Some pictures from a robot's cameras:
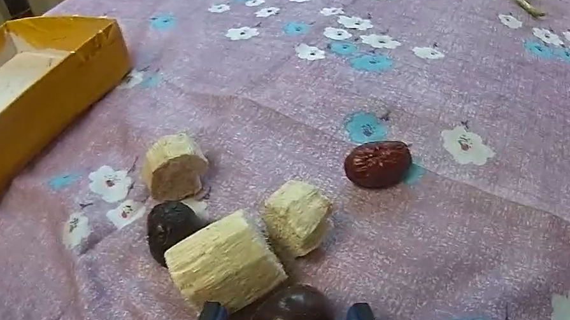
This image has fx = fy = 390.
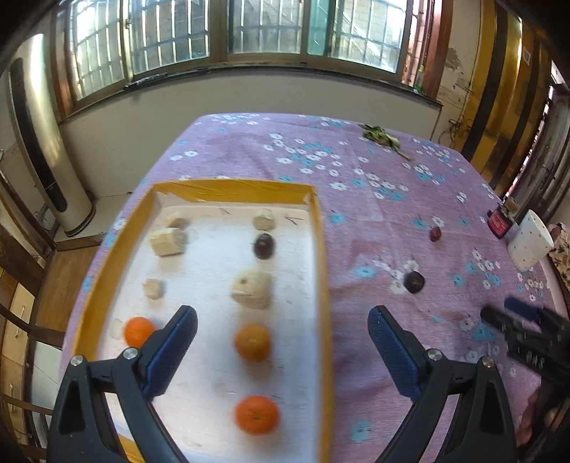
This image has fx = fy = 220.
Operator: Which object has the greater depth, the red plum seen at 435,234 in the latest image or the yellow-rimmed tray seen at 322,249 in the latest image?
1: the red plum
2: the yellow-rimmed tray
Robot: 1
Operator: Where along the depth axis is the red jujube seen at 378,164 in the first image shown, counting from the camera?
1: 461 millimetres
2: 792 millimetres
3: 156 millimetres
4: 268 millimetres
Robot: 3
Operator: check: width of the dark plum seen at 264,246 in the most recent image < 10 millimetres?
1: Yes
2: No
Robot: 2
